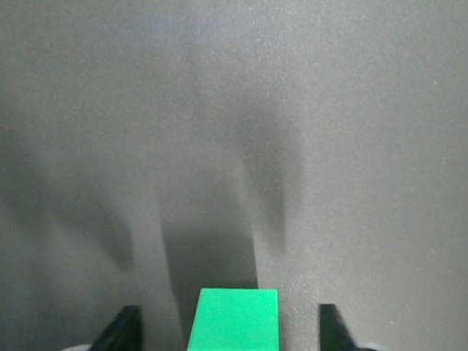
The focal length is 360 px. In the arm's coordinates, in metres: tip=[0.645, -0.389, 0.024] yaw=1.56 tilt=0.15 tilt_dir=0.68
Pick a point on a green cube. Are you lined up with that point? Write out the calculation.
Green cube: at (234, 345)
Going straight down, the gripper lands at: (231, 332)
Error right in the picture ≈ 0.001 m
Error up in the picture ≈ 0.018 m (measured parallel to the ground, though from here the point appears below the landing spot)
Picture right, in the arm's axes = (cos(yaw), sin(yaw)) = (cos(1.56), sin(1.56)) = (0.011, 1.000)
Picture up, in the arm's axes = (-sin(yaw), cos(yaw)) = (-1.000, 0.011)
Move = error right · picture right + error up · picture up = 0.001 · (0.011, 1.000) + 0.018 · (-1.000, 0.011) = (-0.018, 0.001) m
Target = tip + move = (0.645, -0.389) + (-0.018, 0.001) = (0.627, -0.388) m
Length of the move = √((-0.018)² + 0.001²) = 0.018 m
Lined up (within 0.02 m)? 0.018 < 0.02, so yes
